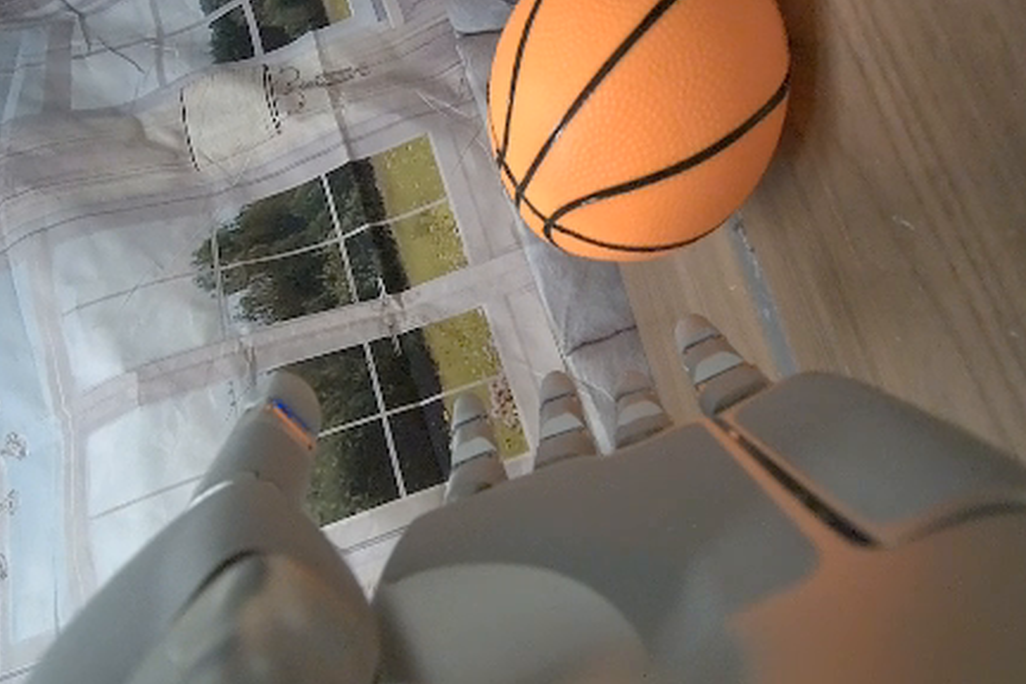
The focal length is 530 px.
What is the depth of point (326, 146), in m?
0.599
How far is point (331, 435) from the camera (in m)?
0.496
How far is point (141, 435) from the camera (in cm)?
49.3
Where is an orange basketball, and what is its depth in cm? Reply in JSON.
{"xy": [635, 93], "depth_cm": 16.4}
